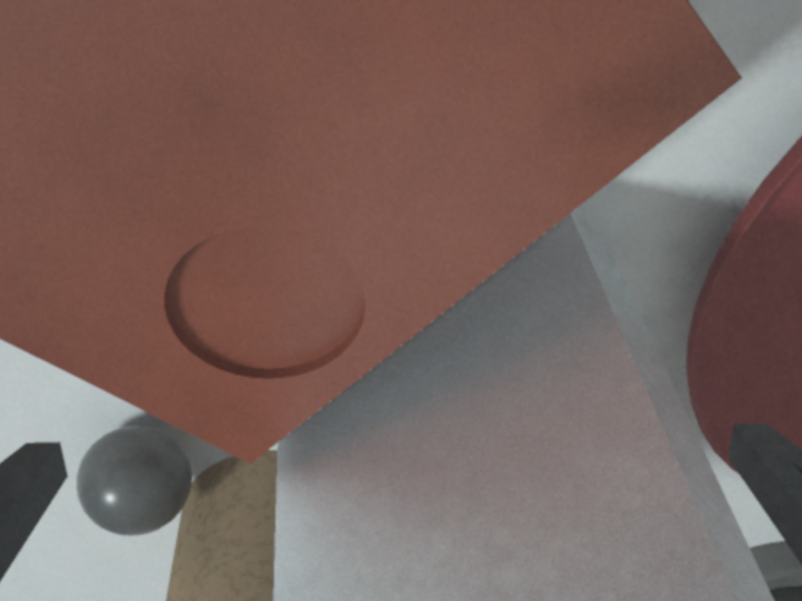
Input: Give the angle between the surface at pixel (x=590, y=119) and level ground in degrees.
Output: 0°
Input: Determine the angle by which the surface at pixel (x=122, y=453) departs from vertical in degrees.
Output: 10°
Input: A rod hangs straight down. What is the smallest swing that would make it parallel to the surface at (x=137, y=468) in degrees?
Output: 25°
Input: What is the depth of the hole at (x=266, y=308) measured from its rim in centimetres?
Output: 0.4 centimetres
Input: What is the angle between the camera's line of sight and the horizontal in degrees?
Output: 50°
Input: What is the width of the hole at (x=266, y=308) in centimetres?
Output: 5.3 centimetres
